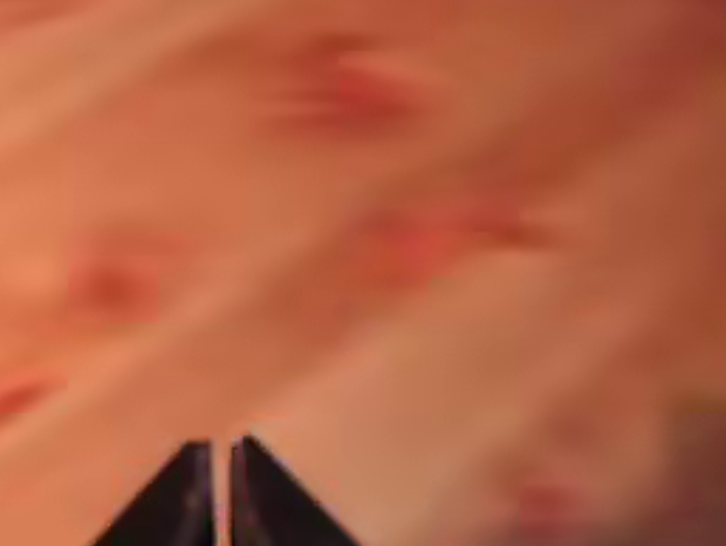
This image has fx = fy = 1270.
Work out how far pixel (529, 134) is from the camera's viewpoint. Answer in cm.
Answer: 49.8cm
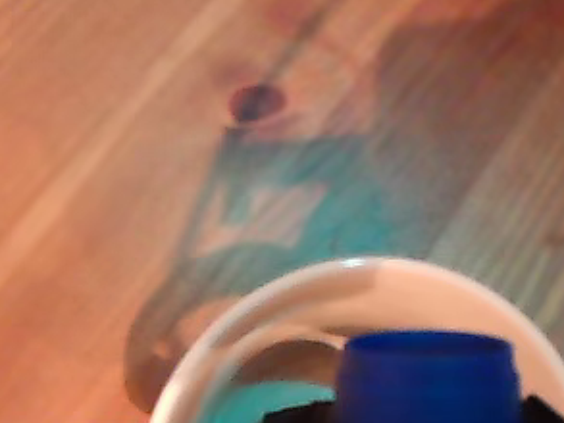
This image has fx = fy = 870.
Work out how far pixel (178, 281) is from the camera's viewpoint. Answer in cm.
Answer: 23.6cm
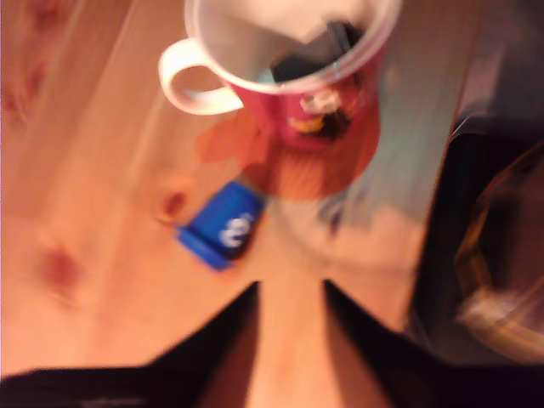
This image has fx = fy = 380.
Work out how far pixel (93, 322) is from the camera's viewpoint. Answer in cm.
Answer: 23.2cm
